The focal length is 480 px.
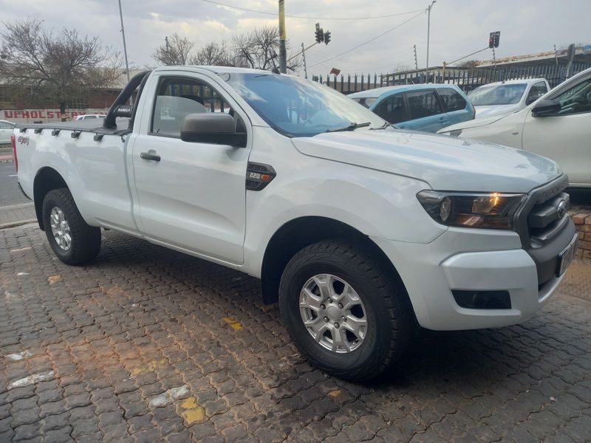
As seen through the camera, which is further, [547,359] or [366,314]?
[547,359]

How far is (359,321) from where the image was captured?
2.62 m

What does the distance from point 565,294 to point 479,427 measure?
231 cm

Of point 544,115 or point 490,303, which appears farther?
point 544,115

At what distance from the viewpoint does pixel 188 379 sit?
2781 mm

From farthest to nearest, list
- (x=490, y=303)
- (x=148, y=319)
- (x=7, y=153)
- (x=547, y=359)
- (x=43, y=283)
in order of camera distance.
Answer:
(x=7, y=153)
(x=43, y=283)
(x=148, y=319)
(x=547, y=359)
(x=490, y=303)

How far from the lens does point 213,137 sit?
304cm

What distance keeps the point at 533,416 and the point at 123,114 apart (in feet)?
13.3

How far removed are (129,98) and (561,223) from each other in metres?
3.69

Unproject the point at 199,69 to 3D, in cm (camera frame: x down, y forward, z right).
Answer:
(-114, 359, -73)

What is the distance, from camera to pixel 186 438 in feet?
7.52

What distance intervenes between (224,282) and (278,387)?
179 centimetres

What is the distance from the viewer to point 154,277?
177 inches

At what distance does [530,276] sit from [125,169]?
3061 millimetres

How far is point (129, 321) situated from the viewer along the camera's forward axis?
357 cm

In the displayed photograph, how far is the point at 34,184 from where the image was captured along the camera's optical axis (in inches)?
194

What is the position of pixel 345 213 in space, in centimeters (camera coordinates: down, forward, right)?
(-4, 252, 26)

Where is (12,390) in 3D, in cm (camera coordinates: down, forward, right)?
(95, 268, -159)

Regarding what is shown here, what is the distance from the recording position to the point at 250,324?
354cm

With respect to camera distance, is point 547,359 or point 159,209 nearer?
point 547,359

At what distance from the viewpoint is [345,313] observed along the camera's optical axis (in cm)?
267

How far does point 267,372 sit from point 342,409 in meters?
0.55

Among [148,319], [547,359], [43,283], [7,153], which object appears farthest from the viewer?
[7,153]
